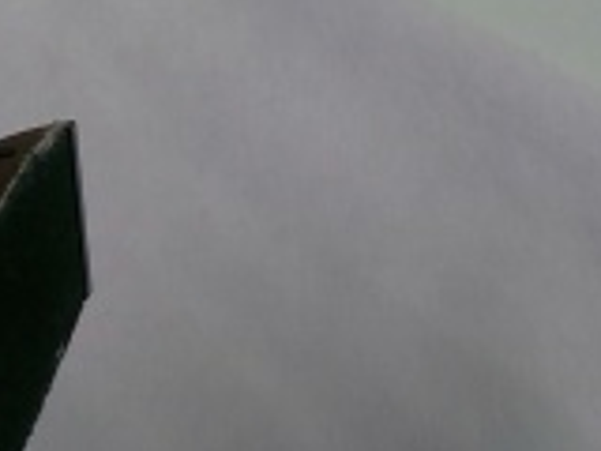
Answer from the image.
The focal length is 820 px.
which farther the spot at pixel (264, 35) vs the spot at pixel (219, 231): spot at pixel (264, 35)
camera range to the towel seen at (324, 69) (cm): 22
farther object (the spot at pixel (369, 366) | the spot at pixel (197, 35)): spot at pixel (197, 35)
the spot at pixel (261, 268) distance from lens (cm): 19
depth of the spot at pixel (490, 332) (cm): 17
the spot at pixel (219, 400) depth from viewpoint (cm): 18
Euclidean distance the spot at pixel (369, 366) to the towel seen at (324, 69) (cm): 9
